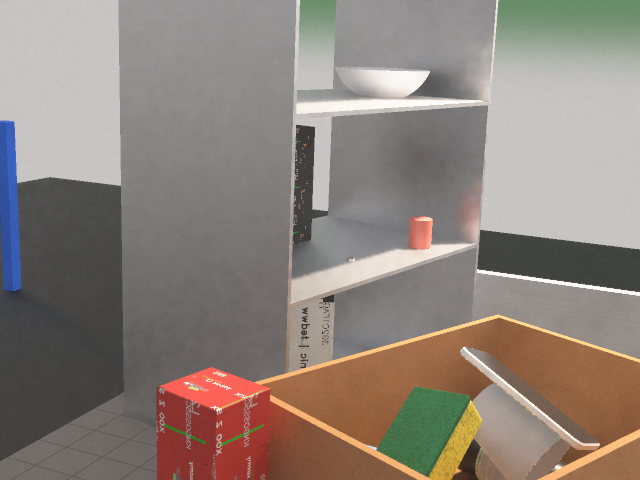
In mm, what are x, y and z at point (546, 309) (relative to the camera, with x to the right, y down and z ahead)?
(357, 110, 1384)

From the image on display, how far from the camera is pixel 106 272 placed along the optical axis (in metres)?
4.187

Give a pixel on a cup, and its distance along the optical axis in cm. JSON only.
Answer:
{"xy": [516, 437], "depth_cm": 88.6}

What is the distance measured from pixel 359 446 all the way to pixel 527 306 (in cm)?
72.6

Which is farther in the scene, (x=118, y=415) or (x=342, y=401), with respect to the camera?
(x=118, y=415)

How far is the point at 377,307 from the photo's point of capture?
56.57 inches

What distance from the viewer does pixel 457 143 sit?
4.260 feet

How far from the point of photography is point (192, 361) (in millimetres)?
1081

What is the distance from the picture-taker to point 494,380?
2.881 ft

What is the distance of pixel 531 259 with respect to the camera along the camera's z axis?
4758 millimetres

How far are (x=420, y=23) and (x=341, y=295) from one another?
465 millimetres

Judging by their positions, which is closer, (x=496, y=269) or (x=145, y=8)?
(x=145, y=8)

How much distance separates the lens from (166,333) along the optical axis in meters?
1.104

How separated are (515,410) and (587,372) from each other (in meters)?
0.155

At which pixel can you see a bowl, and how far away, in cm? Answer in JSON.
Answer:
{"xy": [382, 81], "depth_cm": 120.2}

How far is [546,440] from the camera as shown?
2.868ft

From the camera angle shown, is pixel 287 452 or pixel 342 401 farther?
pixel 342 401

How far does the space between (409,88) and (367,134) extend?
0.183m

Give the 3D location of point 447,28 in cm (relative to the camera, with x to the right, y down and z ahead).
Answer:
(18.6, -30.9, 128.0)
